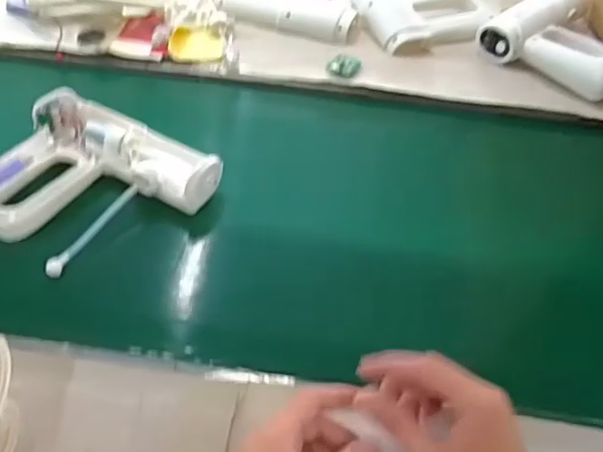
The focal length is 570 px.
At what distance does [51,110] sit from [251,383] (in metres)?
0.377

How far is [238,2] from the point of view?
80.4 cm

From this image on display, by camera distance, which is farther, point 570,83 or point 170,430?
point 570,83

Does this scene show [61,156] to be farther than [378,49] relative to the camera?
No

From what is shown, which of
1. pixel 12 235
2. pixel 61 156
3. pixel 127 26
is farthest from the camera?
pixel 127 26

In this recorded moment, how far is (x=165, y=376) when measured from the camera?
43.9 centimetres

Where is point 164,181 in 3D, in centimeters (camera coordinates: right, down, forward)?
(-13.7, -4.5, 55.6)

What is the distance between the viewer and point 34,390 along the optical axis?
0.429 metres

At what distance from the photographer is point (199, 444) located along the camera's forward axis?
0.415 meters

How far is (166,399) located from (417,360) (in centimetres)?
18.7

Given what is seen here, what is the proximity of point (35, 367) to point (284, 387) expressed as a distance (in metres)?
0.194

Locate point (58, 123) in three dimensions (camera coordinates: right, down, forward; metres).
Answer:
(-0.276, -0.116, 0.620)

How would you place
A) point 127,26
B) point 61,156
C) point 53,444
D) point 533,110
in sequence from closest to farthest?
1. point 53,444
2. point 61,156
3. point 533,110
4. point 127,26

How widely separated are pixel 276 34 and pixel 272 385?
51.6 centimetres

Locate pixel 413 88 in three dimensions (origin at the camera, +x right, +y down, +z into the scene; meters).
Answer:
(0.143, -0.179, 0.732)

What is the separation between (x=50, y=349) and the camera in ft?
1.497

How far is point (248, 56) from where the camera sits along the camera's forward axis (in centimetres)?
73.8

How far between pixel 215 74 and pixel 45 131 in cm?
23.8

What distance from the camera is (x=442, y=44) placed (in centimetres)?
79.5

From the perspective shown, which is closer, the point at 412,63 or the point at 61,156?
the point at 61,156

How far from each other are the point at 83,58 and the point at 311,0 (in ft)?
1.100

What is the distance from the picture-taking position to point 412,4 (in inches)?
32.60

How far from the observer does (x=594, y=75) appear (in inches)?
28.02
